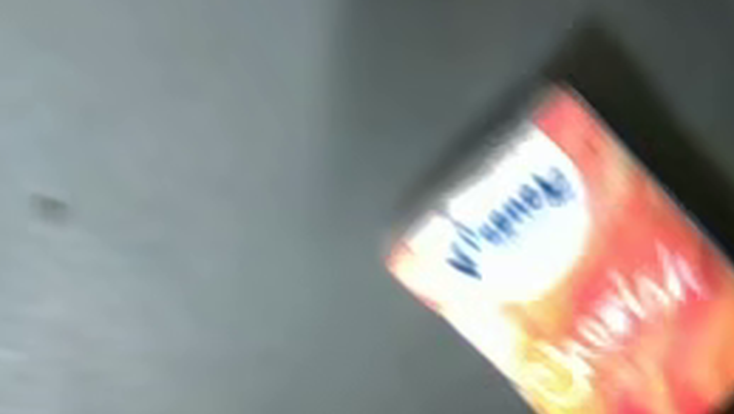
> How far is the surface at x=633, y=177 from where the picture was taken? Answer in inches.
~7.7 in
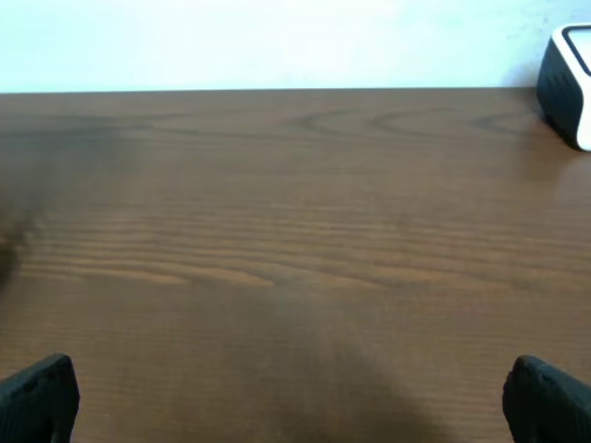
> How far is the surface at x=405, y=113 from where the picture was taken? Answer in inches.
~19.9 in
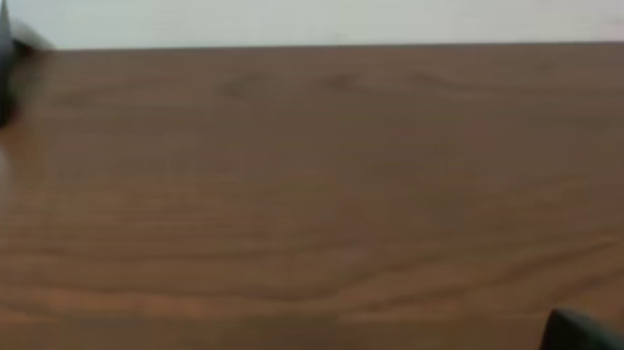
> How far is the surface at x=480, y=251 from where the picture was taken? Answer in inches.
~15.0 in
